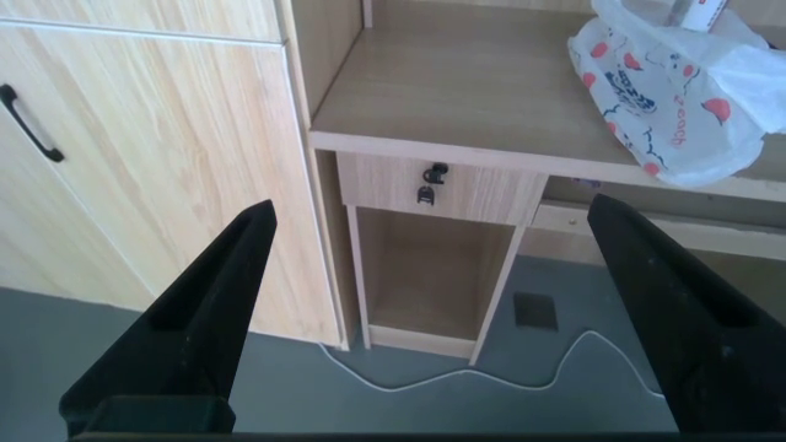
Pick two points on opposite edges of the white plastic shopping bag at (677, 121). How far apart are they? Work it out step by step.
Actual size ≈ 17.0 cm
Endpoints: (677, 28), (677, 184)
Size in pixels = 184 - 28 = 156 px
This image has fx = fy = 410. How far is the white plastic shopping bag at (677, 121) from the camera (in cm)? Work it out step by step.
Distance from the camera = focal length · actual size / size in pixels = 410 · 17.0 / 156 = 44.7 cm
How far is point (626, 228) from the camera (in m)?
0.110
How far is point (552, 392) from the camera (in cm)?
102.5
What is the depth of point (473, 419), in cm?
98.2
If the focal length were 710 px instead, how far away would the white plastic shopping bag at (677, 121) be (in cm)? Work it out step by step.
Distance from the camera = focal length · actual size / size in pixels = 710 · 17.0 / 156 = 77.4 cm
